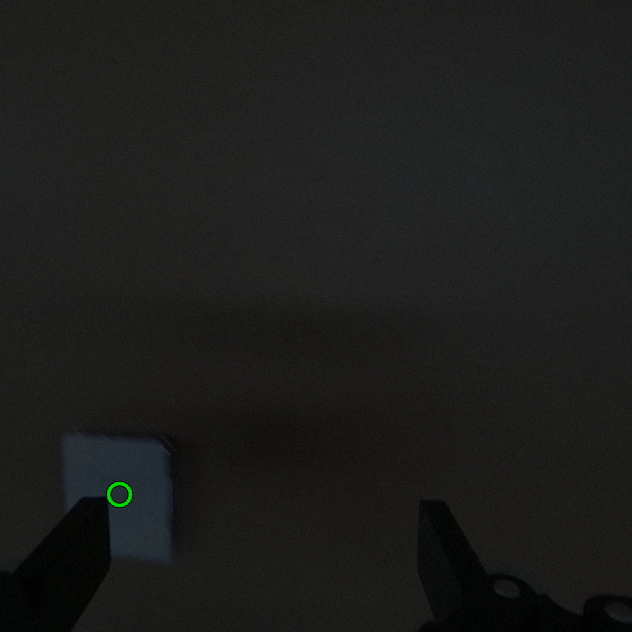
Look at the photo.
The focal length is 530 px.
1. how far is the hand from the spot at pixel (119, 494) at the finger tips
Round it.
9in
